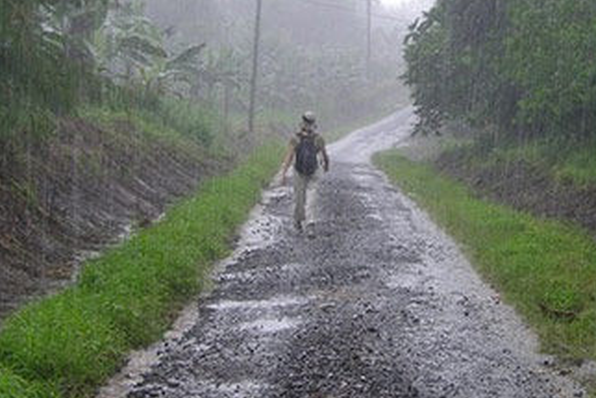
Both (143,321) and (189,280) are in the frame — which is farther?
(189,280)

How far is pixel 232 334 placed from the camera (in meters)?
8.34

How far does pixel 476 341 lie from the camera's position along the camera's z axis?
26.5ft

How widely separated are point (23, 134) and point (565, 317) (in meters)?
8.23

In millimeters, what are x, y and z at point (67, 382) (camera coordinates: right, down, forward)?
(-1625, 1295, 6703)

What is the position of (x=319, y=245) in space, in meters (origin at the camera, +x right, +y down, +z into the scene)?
(0.31, 0.66, 13.40)

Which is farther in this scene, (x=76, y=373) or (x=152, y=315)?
(x=152, y=315)

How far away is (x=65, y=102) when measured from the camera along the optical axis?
12524mm

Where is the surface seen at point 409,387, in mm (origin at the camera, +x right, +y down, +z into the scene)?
(800, 1347, 6645)

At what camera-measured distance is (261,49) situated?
185 feet

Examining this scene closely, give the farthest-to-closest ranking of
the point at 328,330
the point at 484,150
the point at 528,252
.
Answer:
the point at 484,150, the point at 528,252, the point at 328,330

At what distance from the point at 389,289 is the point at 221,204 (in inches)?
276

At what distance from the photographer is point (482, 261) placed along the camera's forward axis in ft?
39.6

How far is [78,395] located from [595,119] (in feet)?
51.5

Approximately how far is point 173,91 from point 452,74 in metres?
9.54

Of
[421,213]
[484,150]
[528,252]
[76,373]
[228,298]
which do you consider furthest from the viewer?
[484,150]

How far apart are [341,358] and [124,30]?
19723 millimetres

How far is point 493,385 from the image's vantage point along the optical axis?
6801 mm

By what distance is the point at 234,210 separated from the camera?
655 inches

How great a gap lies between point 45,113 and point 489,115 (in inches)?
644

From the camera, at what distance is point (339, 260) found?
474 inches

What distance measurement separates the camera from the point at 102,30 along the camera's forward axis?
81.9ft

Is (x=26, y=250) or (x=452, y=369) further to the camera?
(x=26, y=250)
